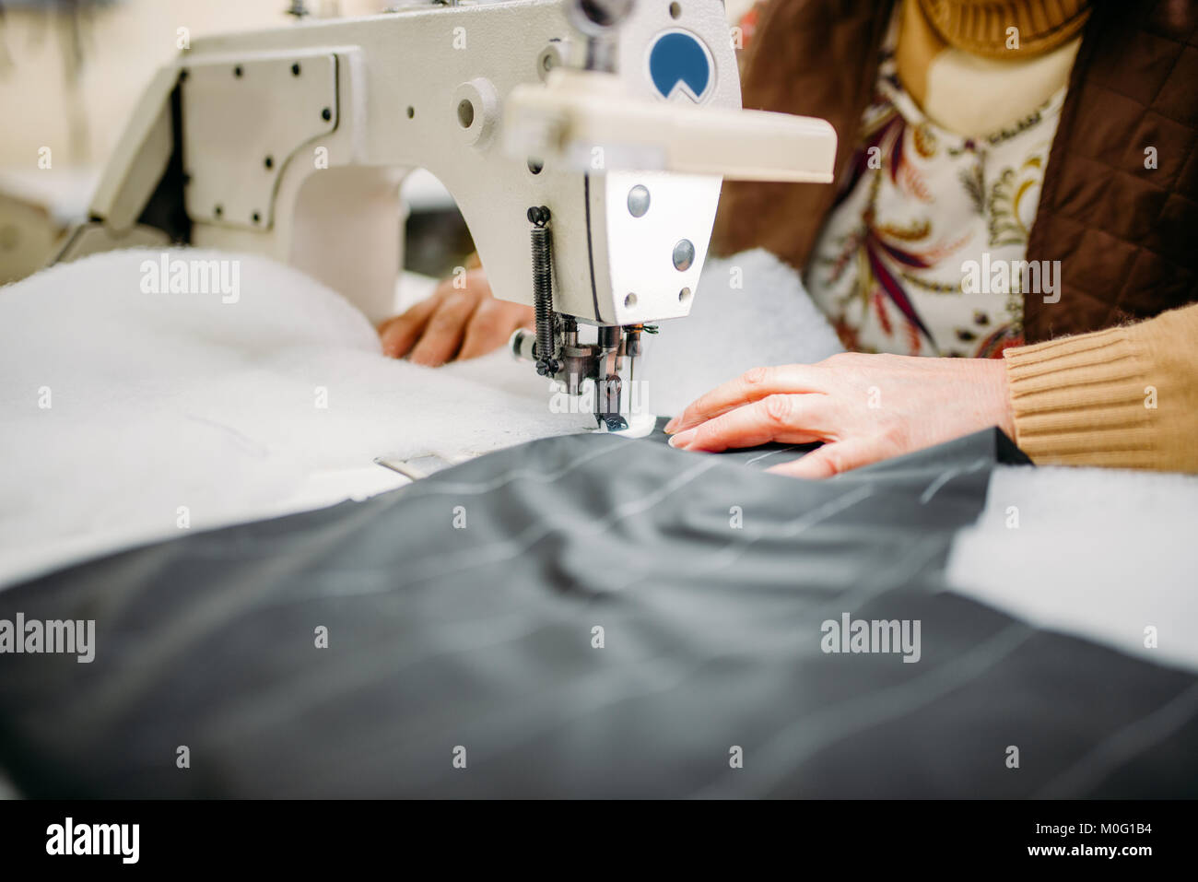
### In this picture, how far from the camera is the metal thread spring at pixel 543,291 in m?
0.468 meters

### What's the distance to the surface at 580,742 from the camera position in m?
0.289 meters

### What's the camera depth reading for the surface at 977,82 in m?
0.628 meters

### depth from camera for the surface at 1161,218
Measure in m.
0.559 meters

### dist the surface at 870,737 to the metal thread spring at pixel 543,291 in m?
0.252 meters

